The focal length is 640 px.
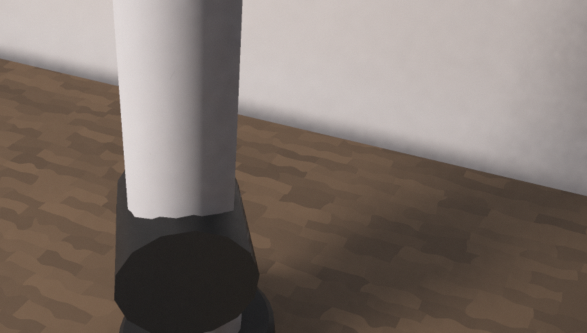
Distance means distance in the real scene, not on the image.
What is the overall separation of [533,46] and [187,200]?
486mm

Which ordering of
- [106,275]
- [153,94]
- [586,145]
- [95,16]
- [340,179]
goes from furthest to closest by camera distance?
[95,16], [586,145], [340,179], [106,275], [153,94]

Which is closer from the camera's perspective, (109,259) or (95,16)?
(109,259)

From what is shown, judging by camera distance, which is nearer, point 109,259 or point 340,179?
point 109,259

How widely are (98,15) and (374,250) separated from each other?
60.6 cm

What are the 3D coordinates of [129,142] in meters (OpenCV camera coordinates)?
(-0.096, -0.014, 0.373)

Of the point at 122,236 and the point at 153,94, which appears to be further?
the point at 122,236

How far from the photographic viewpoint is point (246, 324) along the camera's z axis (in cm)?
48.8

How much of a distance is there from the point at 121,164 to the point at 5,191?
0.410ft

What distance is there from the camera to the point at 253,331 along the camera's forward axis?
482 millimetres

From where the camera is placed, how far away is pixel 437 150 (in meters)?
0.83

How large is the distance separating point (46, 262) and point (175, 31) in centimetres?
36.3

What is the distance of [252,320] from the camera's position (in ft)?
1.61

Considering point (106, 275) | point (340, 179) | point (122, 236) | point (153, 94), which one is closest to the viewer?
point (153, 94)

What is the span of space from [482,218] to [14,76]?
0.67 metres

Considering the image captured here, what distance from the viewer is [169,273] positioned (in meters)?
0.39

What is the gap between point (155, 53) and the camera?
0.33 metres

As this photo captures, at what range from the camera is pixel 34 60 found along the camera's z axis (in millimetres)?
1090

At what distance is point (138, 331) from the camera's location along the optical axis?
485 millimetres

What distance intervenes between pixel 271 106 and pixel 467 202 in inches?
13.99

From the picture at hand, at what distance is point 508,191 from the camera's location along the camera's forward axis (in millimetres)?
671

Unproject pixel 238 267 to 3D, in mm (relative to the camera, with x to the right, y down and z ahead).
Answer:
(-35, 63, 402)

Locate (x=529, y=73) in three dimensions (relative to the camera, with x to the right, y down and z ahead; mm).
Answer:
(268, -106, 725)
